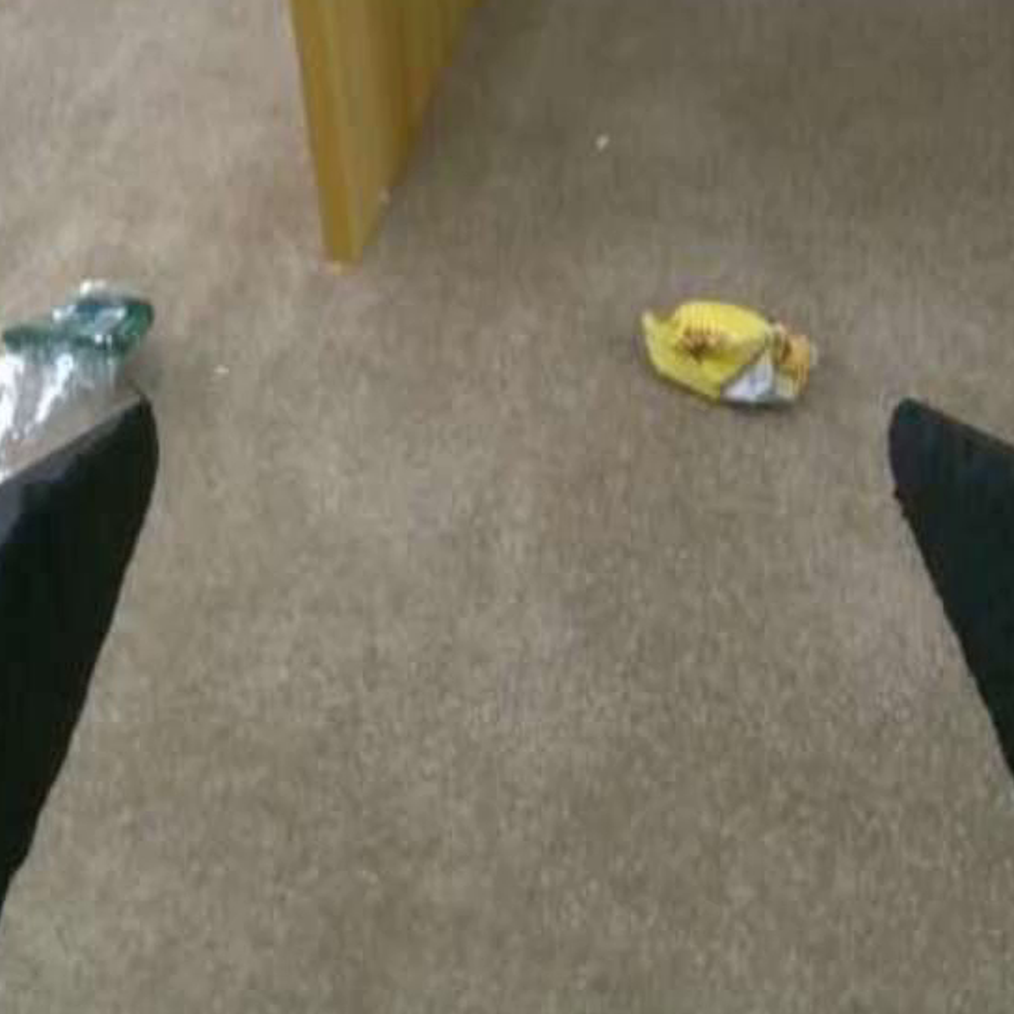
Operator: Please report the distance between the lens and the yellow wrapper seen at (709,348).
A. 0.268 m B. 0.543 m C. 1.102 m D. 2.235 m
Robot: B
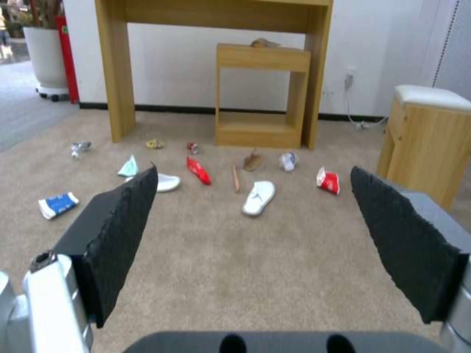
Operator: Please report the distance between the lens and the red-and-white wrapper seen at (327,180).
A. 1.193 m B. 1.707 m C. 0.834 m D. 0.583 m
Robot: A
